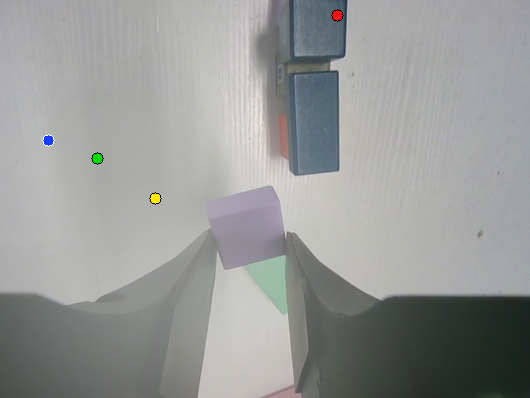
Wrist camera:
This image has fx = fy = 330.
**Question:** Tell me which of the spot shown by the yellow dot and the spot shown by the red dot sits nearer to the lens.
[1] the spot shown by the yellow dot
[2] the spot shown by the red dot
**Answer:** 2

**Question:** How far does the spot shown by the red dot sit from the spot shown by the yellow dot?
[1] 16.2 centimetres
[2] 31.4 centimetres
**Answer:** 1

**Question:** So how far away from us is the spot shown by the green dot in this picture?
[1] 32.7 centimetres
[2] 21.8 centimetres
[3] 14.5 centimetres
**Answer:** 2

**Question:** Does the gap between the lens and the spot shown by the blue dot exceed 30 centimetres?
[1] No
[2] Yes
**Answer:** 1

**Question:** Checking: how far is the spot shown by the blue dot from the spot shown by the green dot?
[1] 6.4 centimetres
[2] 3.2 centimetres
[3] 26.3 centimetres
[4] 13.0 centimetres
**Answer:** 2

